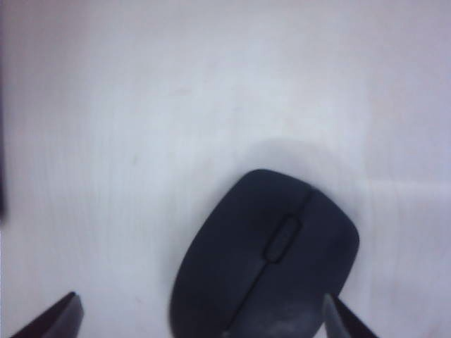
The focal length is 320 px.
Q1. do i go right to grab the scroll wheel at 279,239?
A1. Yep.

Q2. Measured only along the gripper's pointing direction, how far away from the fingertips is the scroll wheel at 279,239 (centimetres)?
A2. Approximately 2.8cm.

